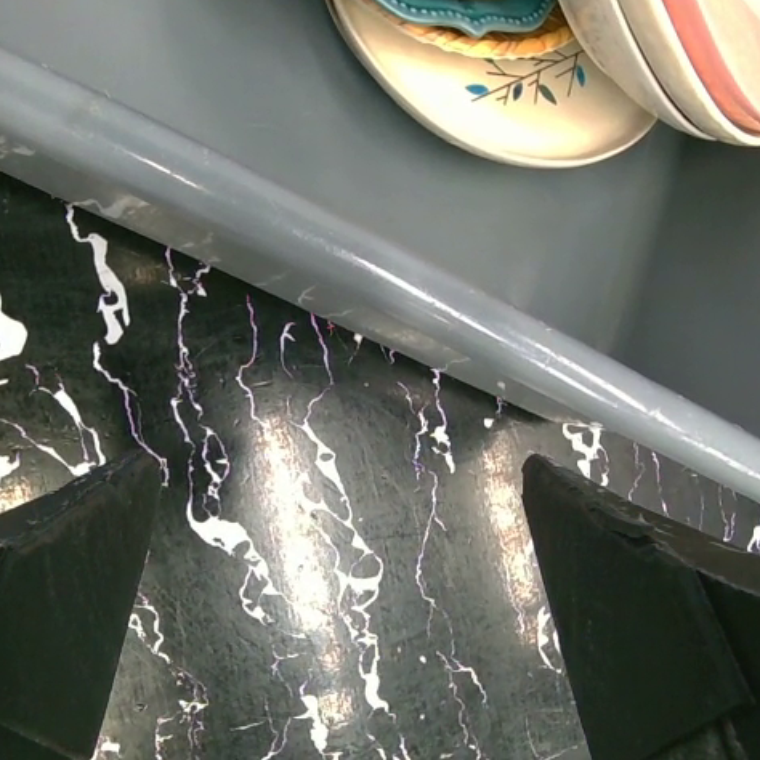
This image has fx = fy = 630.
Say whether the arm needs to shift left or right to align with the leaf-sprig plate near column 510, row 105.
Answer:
right
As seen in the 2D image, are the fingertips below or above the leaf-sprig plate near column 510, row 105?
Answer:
below
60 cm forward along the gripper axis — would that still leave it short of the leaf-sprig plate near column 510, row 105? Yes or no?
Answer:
no
